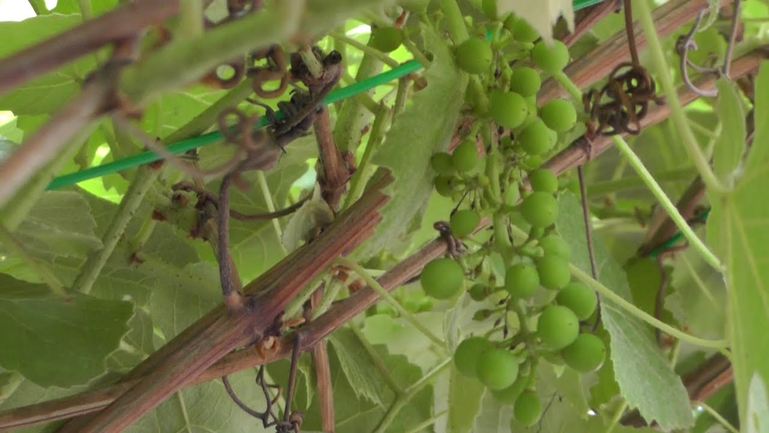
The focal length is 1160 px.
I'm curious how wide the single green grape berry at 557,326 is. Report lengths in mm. 11 millimetres
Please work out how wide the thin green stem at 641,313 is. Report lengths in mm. 2 millimetres
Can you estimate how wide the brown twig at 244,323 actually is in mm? 12 millimetres
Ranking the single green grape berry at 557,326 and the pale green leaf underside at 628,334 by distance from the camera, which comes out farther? The pale green leaf underside
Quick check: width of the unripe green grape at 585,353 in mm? 11 millimetres
